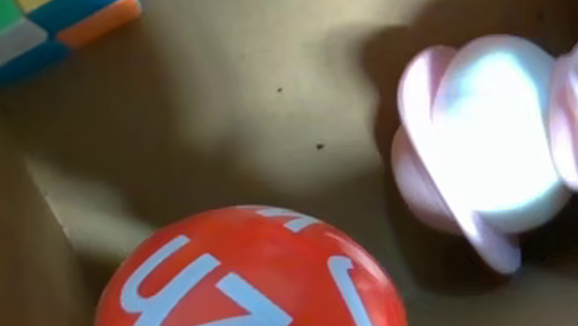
Need to know the nearer one: the point at [129, 319] or the point at [324, 108].
Answer: the point at [129, 319]
Distance of the point at [185, 20] from the lens in cm?
Answer: 18.1 centimetres
Looking at this photo, what's the depth of the point at [519, 221] in cm?
Answer: 14.5 centimetres
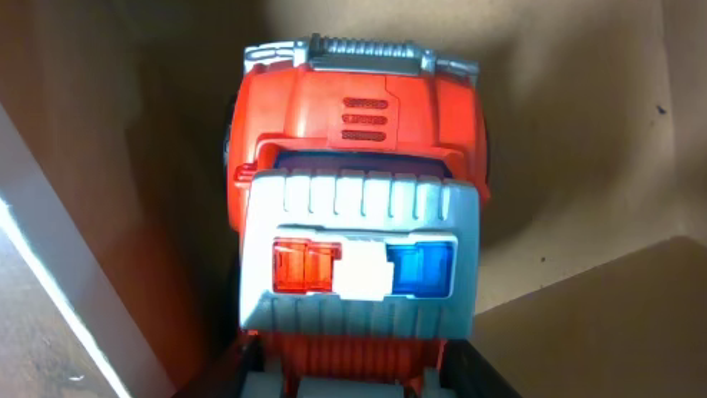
Need to know the nearer one: the point at [564, 277] or the point at [392, 311].
Answer: the point at [392, 311]
Distance of the point at [630, 178] from the lens in cm?
Answer: 19.0 centimetres
Looking at this photo, what's the depth of the point at [417, 112] in cm?
Answer: 8.2 centimetres
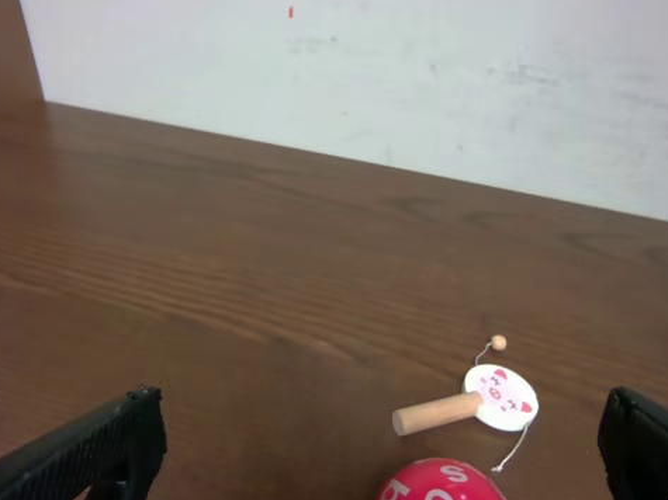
Need to know the nearer one: the point at [204, 273] or the point at [52, 129].
Answer: the point at [204, 273]
Distance of the point at [429, 305] from the lens in cm?
Answer: 37.6 centimetres
Looking at this photo, what's the depth of the point at [301, 346] in cm?
Answer: 32.9 centimetres
